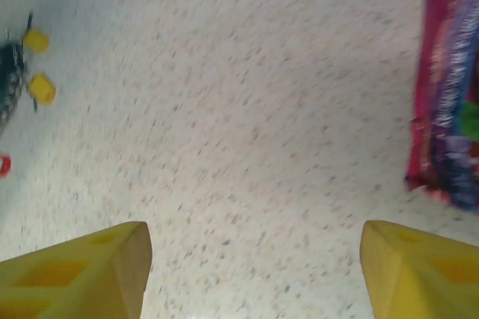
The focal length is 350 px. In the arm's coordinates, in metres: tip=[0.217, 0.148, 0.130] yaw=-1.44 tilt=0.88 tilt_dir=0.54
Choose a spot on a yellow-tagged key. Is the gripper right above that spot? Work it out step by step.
Yellow-tagged key: at (41, 89)
Spot straight below the gripper: (346, 231)
Offset right in the image ≈ -0.307 m
Offset up in the image ≈ 0.145 m
Image right, in the arm's axes = (cos(yaw), sin(yaw)) = (cos(-1.44), sin(-1.44)) = (0.130, -0.991)
Image up, in the arm's axes = (-sin(yaw), cos(yaw)) = (0.991, 0.130)
Move = offset right · image right + offset up · image up = -0.307 · (0.130, -0.991) + 0.145 · (0.991, 0.130) = (0.104, 0.323) m
Goal = tip + move = (0.217, 0.148) + (0.104, 0.323) = (0.321, 0.471) m
Distance to move = √(0.104² + 0.323²) = 0.339 m
Lined up (within 0.02 m)? 0.339 ≥ 0.02, so no
